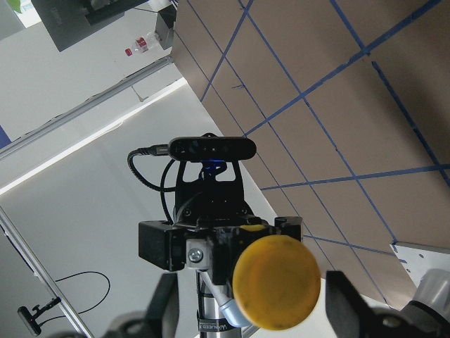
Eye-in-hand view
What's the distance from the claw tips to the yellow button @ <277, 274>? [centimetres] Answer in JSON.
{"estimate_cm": 3.1}
